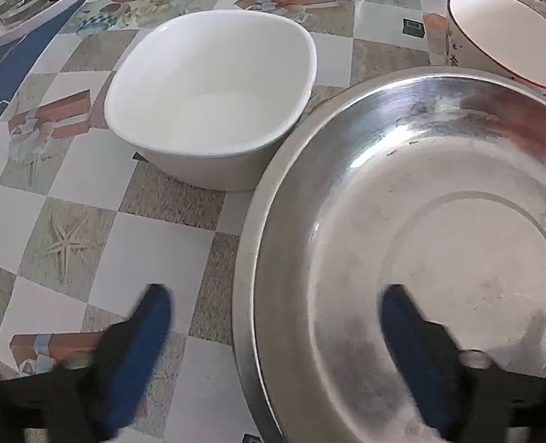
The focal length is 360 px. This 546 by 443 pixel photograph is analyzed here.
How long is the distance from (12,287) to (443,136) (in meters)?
0.289

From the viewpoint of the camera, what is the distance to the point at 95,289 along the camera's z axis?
7.51 inches

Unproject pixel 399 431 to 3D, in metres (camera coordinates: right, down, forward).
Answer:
(0.054, 0.093, 0.128)

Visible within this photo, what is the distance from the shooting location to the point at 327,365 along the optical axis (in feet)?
0.464

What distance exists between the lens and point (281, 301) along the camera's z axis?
0.142 meters

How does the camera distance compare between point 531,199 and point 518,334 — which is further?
point 531,199

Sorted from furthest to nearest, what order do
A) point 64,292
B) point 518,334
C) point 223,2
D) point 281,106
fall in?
1. point 223,2
2. point 281,106
3. point 64,292
4. point 518,334

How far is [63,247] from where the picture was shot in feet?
0.663

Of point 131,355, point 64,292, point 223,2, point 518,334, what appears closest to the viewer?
point 131,355

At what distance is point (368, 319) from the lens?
14.9 centimetres

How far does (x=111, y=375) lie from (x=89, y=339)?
13.1 cm

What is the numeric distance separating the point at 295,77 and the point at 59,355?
21.5 cm

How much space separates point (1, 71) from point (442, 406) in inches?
18.36

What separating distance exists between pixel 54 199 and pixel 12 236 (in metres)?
0.045

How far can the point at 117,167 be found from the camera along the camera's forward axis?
22.4cm

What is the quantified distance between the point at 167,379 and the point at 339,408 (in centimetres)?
9.1

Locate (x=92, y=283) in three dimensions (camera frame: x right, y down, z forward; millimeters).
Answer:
(-109, 39, 192)

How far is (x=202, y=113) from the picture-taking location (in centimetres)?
23.6

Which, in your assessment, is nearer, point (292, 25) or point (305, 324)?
point (305, 324)

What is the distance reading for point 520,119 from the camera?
0.162m

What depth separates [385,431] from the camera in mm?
128

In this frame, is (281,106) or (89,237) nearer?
(89,237)

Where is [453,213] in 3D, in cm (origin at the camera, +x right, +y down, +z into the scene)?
(9.3, -0.3, 16.6)
